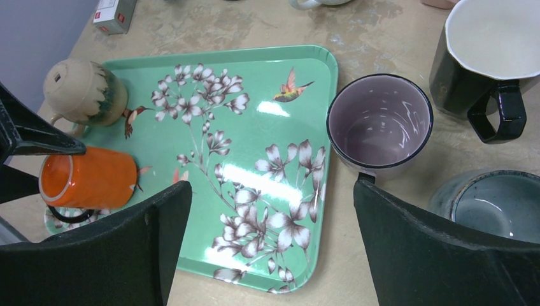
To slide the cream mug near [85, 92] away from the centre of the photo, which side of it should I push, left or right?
right

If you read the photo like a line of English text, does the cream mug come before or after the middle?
before

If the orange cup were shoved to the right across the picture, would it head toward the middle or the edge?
the middle

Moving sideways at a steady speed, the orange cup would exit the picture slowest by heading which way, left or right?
right

